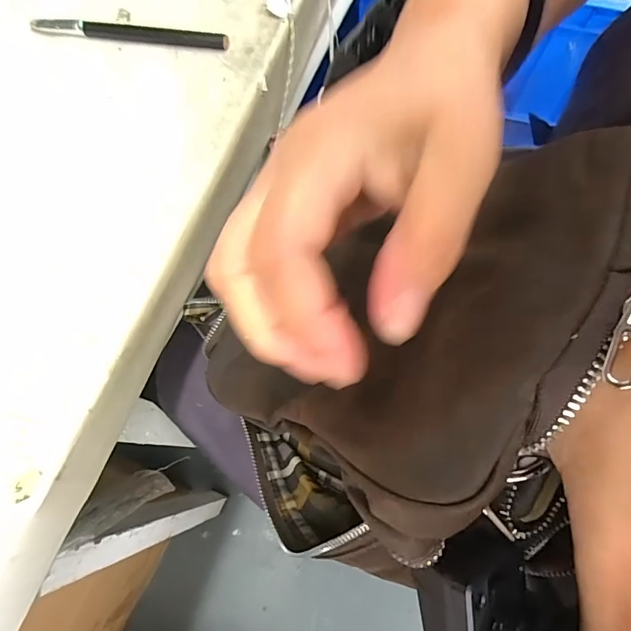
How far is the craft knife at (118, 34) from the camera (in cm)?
31.8
